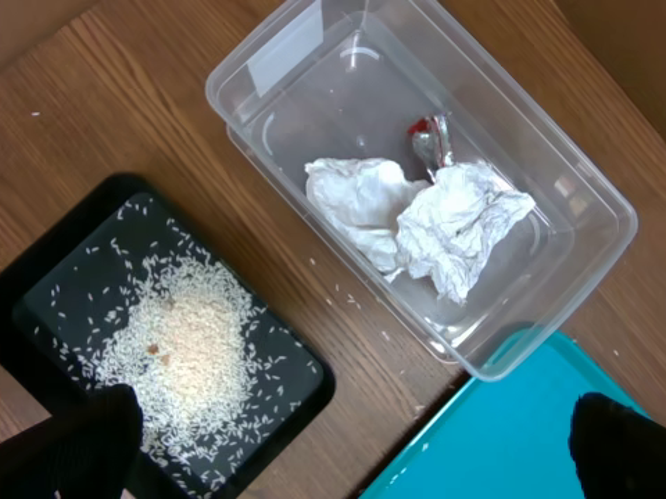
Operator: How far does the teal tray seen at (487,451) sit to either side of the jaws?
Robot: Close to 0.124 m to the right.
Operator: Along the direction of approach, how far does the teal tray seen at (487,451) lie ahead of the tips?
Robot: 0.232 m.
